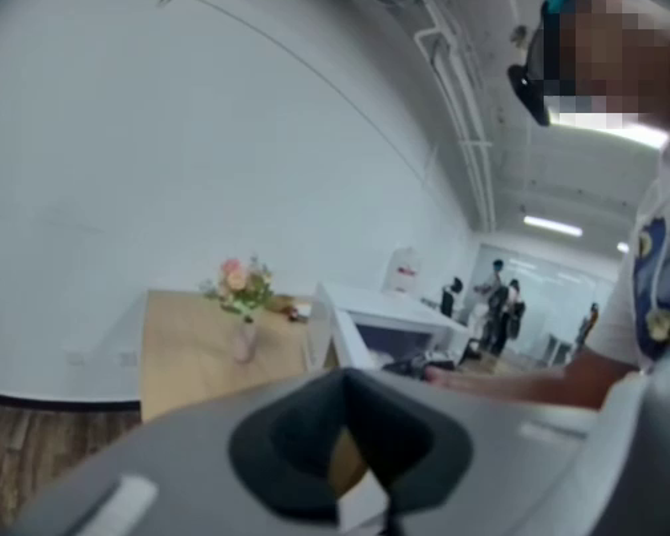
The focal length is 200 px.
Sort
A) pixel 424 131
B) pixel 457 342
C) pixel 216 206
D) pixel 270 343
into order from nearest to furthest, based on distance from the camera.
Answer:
pixel 457 342, pixel 270 343, pixel 216 206, pixel 424 131

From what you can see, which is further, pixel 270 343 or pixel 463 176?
pixel 463 176

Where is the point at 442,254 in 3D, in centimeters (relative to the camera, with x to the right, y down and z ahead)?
(173.5, -22.1, 301.6)

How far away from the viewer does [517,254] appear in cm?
359.9

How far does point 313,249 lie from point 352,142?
0.829 m

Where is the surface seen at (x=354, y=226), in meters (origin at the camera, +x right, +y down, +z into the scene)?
(0.149, -0.322, 1.536)

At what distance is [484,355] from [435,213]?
2.742 metres

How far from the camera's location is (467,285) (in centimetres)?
423.0

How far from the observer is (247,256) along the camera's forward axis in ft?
3.344

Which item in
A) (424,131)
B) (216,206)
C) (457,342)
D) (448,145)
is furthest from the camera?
(448,145)

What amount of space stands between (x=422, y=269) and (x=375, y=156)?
168.9 cm

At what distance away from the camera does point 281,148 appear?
38.74 inches

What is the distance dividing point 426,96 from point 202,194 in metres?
2.548

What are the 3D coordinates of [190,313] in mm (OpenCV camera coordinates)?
(-532, 165, 642)

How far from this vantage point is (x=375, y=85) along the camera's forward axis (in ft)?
4.267

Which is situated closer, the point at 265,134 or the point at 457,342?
the point at 457,342

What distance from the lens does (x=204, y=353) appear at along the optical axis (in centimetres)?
47.3

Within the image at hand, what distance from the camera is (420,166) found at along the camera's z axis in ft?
6.592

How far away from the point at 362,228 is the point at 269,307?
1.002m

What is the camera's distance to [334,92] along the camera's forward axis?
1.089 m

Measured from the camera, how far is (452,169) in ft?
8.591

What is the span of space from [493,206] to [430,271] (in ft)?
6.543

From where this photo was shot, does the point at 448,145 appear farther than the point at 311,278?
Yes
